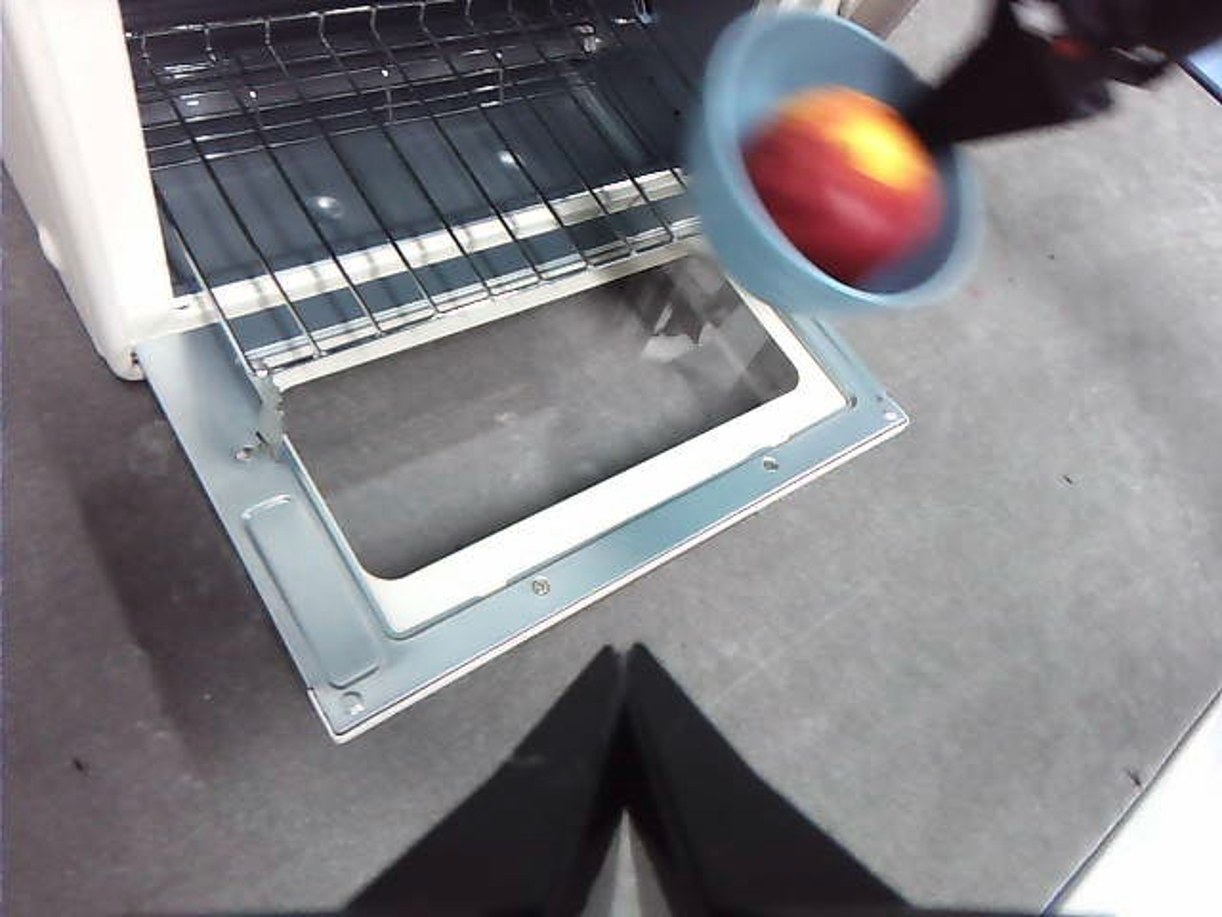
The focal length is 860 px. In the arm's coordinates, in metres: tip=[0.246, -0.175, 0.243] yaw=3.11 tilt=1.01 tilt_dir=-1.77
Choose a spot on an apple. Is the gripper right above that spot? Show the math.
Apple: at (842, 172)
Spot straight below the gripper: (462, 915)
Offset right in the image ≈ 0.100 m
Offset up in the image ≈ 0.231 m
Image right, in the arm's axes = (cos(yaw), sin(yaw)) = (cos(3.11), sin(3.11)) = (-1.000, 0.032)
Image up, in the arm's axes = (-sin(yaw), cos(yaw)) = (-0.032, -1.000)
Move = offset right × image right + offset up × image up = 0.100 × (-1.000, 0.032) + 0.231 × (-0.032, -1.000) = (-0.107, -0.228) m
Target = tip + move = (0.246, -0.175) + (-0.107, -0.228) = (0.139, -0.403) m
Length of the move = √((-0.107)² + (-0.228)²) = 0.252 m
Lined up (within 0.02 m)? 0.252 ≥ 0.02, so no
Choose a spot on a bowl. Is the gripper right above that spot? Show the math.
Bowl: at (774, 56)
Spot straight below the gripper: (462, 915)
Offset right in the image ≈ 0.073 m
Offset up in the image ≈ 0.280 m
Image right, in the arm's axes = (cos(yaw), sin(yaw)) = (cos(3.11), sin(3.11)) = (-1.000, 0.032)
Image up, in the arm's axes = (-sin(yaw), cos(yaw)) = (-0.032, -1.000)
Move = offset right × image right + offset up × image up = 0.073 × (-1.000, 0.032) + 0.280 × (-0.032, -1.000) = (-0.082, -0.278) m
Target = tip + move = (0.246, -0.175) + (-0.082, -0.278) = (0.164, -0.453) m
Length of the move = √((-0.082)² + (-0.278)²) = 0.290 m
Lined up (within 0.02 m)? 0.290 ≥ 0.02, so no
